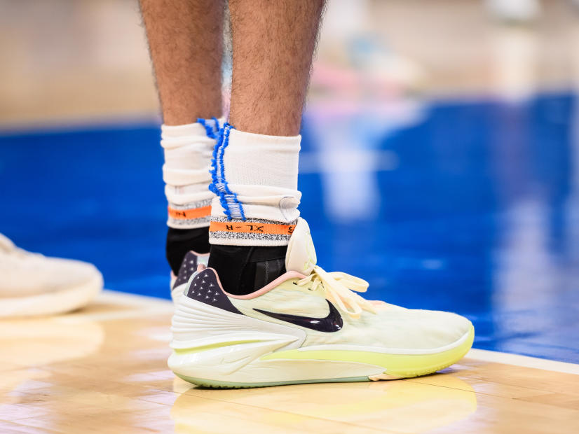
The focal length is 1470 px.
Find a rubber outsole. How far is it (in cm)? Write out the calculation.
Location: (400, 375)
Edges: (179, 377), (465, 354)
Apparent span = sqrt((465 - 179)^2 + (377 - 354)^2) = 287 px
Physical span: about 30.6 cm
Distance = focal length * physical span / apparent span = 1470 * 30.6 / 287 = 156.7 cm
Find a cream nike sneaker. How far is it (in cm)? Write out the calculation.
Location: (305, 330)
Edges: (172, 325), (473, 336)
Apparent span = sqrt((473 - 172)^2 + (336 - 325)^2) = 301 px
Physical span: about 31.5 cm
Distance = focal length * physical span / apparent span = 1470 * 31.5 / 301 = 153.8 cm
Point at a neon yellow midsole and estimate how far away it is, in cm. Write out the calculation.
Location: (384, 358)
Edges: (260, 358), (462, 356)
Apparent span = sqrt((462 - 260)^2 + (358 - 356)^2) = 202 px
Physical span: about 21.3 cm
Distance = focal length * physical span / apparent span = 1470 * 21.3 / 202 = 155.0 cm
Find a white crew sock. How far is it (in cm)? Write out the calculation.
Location: (255, 189)
Edges: (248, 245), (261, 136)
Apparent span = sqrt((261 - 248)^2 + (245 - 136)^2) = 110 px
Physical span: about 11.5 cm
Distance = focal length * physical span / apparent span = 1470 * 11.5 / 110 = 153.7 cm
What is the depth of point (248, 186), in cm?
152.2
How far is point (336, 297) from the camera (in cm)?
156.1
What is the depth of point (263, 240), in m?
1.530
